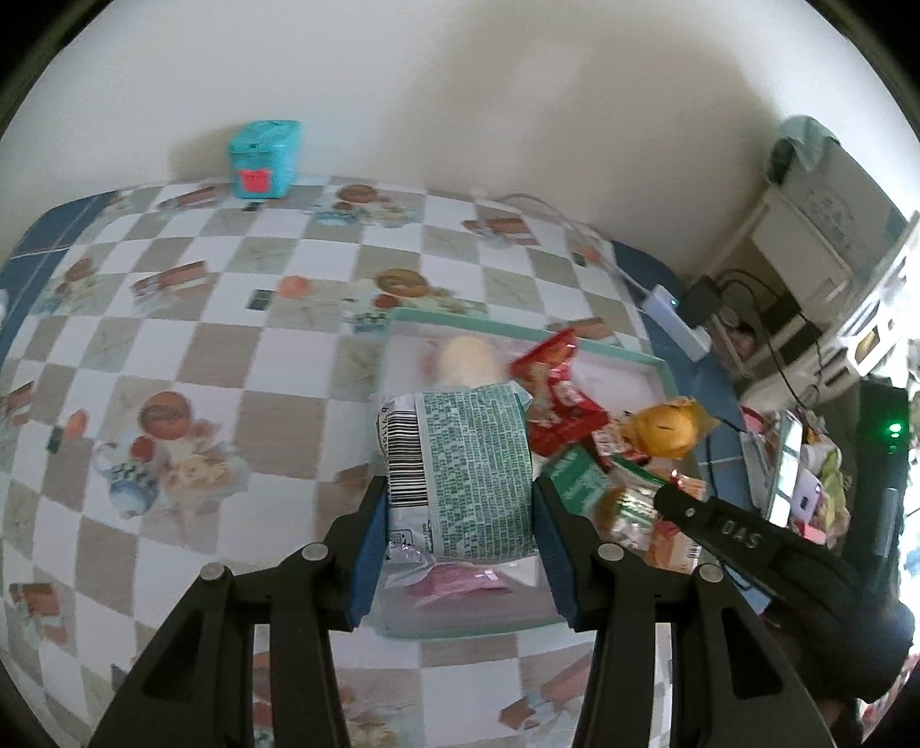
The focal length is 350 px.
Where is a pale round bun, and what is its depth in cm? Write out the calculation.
Pixel: (469, 360)
Edge pixels: (434, 363), (500, 360)
Size in pixels = sqrt((500 - 434)^2 + (363 - 360)^2) = 66 px
True size: about 4.8 cm
Depth = focal length * true size / size in pixels = 350 * 4.8 / 66 = 25.5 cm
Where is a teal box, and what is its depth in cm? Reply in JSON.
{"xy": [263, 159], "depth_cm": 28.5}
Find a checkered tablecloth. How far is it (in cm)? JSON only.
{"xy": [173, 323], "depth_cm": 23.2}
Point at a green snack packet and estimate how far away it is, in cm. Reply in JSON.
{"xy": [460, 466], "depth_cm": 11.0}
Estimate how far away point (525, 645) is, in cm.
19.3
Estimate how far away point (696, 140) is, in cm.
34.3
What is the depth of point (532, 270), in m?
0.39
